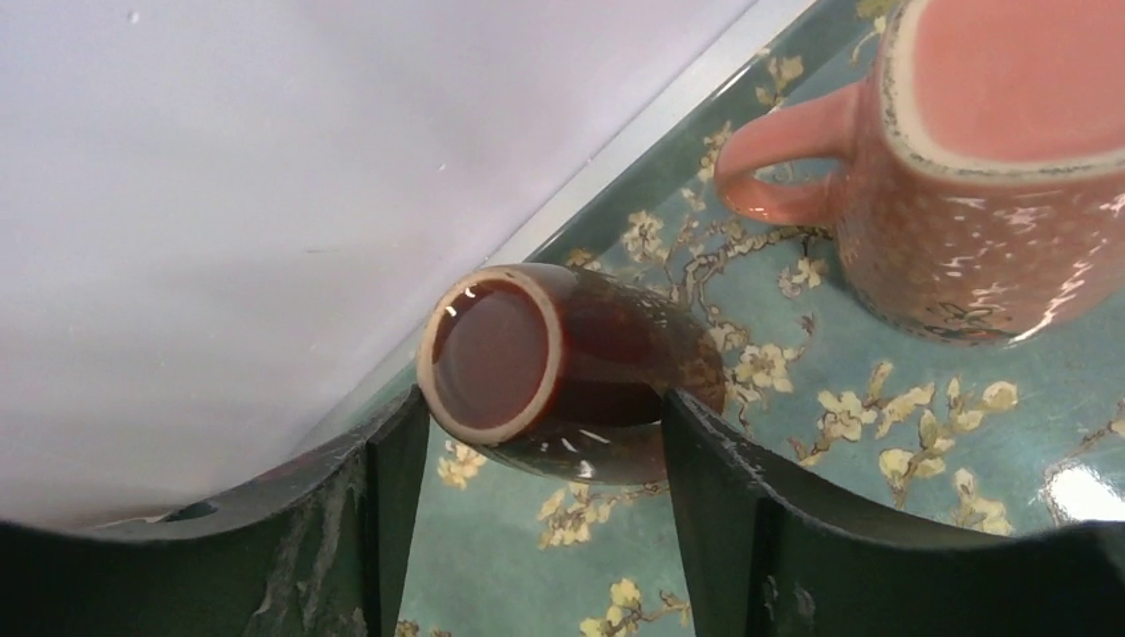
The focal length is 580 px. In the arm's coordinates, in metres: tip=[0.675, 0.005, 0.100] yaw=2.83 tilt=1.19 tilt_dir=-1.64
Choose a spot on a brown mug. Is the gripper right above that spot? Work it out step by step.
Brown mug: pixel (556, 351)
Going straight down, the gripper lands at: (547, 401)
Gap right in the image ≈ 0.019 m
Gap up in the image ≈ 0.006 m
Image right, in the arm's axes = (cos(yaw), sin(yaw)) = (cos(2.83), sin(2.83)) = (-0.952, 0.307)
Image up, in the arm's axes = (-sin(yaw), cos(yaw)) = (-0.307, -0.952)
Move = gap right × image right + gap up × image up = 0.019 × (-0.952, 0.307) + 0.006 × (-0.307, -0.952) = (-0.020, 0.000) m
Target = tip + move = (0.675, 0.005) + (-0.020, 0.000) = (0.655, 0.005) m
Distance to move = √((-0.020)² + 0.000²) = 0.02000 m
Lined up (within 0.02 m)? 0.02000 ≥ 0.02, so no
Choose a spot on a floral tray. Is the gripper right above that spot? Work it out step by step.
Floral tray: pixel (966, 434)
Going straight down, the gripper lands at: (547, 401)
Gap right in the image ≈ 0.094 m
Gap up in the image ≈ -0.009 m
Image right, in the arm's axes = (cos(yaw), sin(yaw)) = (cos(2.83), sin(2.83)) = (-0.952, 0.307)
Image up, in the arm's axes = (-sin(yaw), cos(yaw)) = (-0.307, -0.952)
Move = gap right × image right + gap up × image up = 0.094 × (-0.952, 0.307) + (-0.009) × (-0.307, -0.952) = (-0.087, 0.037) m
Target = tip + move = (0.675, 0.005) + (-0.087, 0.037) = (0.588, 0.042) m
Distance to move = √((-0.087)² + 0.037²) = 0.095 m
Lined up (within 0.02 m)? 0.095 ≥ 0.02, so no
